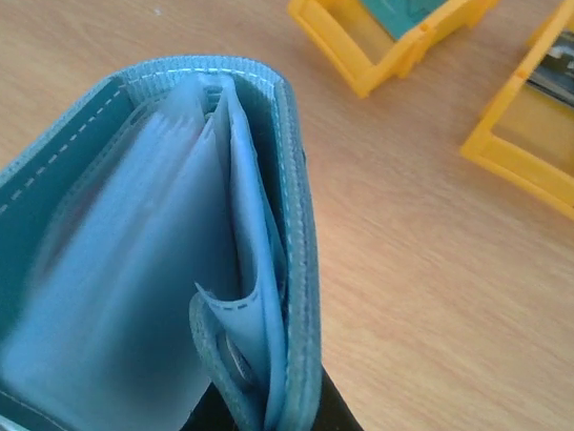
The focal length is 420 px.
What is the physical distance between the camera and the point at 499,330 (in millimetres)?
367

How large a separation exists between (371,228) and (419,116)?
4.79 inches

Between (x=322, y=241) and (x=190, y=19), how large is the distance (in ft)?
0.898

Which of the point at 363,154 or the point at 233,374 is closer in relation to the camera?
the point at 233,374

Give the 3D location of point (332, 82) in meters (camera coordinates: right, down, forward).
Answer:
(0.046, -0.133, 0.418)

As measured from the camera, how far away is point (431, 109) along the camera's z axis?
40.9 cm

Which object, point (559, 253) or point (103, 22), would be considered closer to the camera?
point (559, 253)

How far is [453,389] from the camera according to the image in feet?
1.175

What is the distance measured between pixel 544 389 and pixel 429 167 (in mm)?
215

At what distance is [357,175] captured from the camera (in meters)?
0.398

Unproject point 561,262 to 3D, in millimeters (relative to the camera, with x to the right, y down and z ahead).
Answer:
(246, 42, 377)

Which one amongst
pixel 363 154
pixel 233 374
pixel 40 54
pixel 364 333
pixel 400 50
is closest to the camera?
pixel 233 374

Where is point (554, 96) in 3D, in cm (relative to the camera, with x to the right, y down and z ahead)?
(25.2, -11.3, 39.9)

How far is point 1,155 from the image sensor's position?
16.20 inches

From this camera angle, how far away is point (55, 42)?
1.430ft

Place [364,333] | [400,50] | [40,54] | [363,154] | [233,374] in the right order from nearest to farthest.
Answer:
[233,374] < [400,50] < [364,333] < [363,154] < [40,54]

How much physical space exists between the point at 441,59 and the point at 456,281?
0.719 ft

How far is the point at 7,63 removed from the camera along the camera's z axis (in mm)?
432

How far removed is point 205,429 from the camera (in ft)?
0.186

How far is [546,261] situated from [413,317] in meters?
0.130

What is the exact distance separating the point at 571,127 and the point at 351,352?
295 millimetres

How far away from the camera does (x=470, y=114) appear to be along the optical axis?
0.407 meters

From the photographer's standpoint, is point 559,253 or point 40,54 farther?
point 40,54
